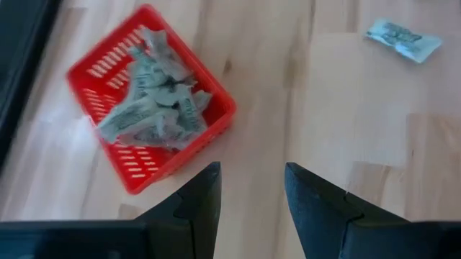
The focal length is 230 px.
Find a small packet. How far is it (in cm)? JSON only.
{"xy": [415, 45], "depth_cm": 20.3}
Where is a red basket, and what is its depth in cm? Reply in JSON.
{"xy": [98, 76], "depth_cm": 24.9}
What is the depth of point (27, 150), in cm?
29.4
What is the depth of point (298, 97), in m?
0.227
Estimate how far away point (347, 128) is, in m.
0.210
